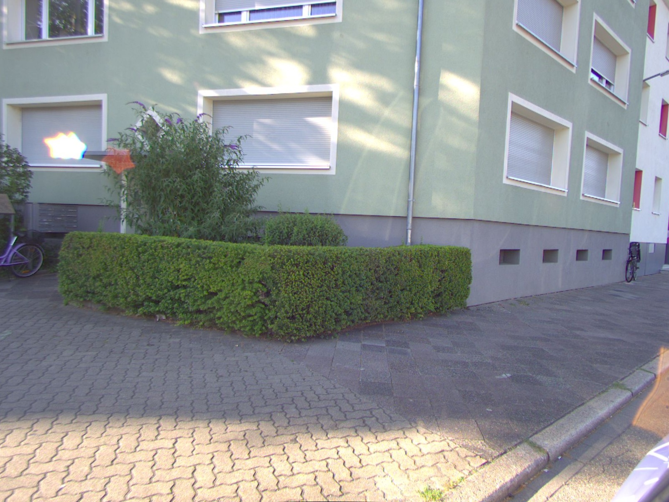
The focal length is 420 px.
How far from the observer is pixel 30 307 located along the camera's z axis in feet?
18.5

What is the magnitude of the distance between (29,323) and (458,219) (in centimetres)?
675

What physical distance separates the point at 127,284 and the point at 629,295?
1150cm

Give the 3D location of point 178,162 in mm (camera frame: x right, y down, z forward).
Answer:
(-2255, -1236, 5963)

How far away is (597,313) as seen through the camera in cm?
806

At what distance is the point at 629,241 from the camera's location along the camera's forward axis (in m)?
13.7

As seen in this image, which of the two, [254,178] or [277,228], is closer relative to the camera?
[277,228]

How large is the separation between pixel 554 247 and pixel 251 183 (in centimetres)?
755

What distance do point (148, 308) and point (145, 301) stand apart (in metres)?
0.09

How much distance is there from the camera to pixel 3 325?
4.81m

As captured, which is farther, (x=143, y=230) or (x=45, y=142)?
(x=45, y=142)

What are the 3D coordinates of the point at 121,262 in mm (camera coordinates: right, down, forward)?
(-2785, 151, 5373)

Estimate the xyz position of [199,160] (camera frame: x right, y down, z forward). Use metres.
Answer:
(-2.07, -1.33, 6.30)

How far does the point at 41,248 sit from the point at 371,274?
6607 mm

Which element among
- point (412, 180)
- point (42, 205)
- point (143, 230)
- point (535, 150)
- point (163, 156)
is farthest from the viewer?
point (535, 150)

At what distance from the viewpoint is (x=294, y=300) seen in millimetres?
4778

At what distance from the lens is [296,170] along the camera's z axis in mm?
8478

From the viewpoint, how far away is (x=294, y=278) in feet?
15.8

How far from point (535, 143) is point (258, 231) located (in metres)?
7.04

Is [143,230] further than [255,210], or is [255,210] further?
[255,210]

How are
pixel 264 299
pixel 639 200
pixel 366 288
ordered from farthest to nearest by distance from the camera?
pixel 639 200 > pixel 366 288 > pixel 264 299

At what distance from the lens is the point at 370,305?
5680mm

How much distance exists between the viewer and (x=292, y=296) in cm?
479
